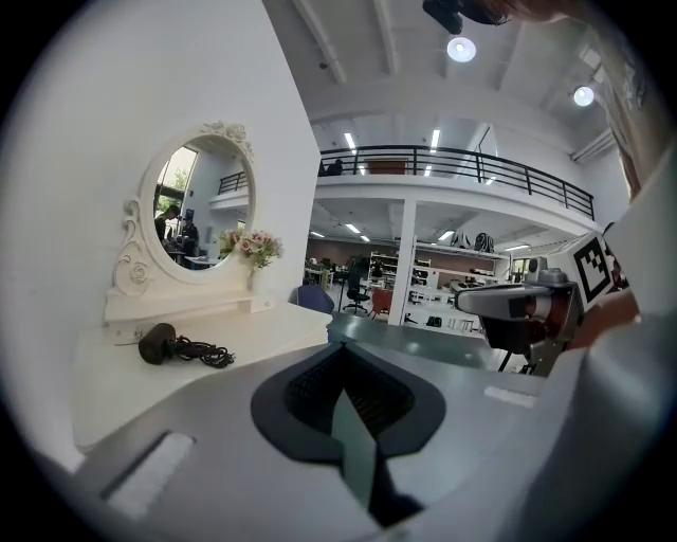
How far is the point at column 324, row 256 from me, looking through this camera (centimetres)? 639 centimetres
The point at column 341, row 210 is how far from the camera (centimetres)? 404 centimetres
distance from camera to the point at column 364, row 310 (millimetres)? 4023 millimetres
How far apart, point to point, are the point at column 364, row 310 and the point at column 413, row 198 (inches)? 111 inches
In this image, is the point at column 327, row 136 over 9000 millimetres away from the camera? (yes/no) no
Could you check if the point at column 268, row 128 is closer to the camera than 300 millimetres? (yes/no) no
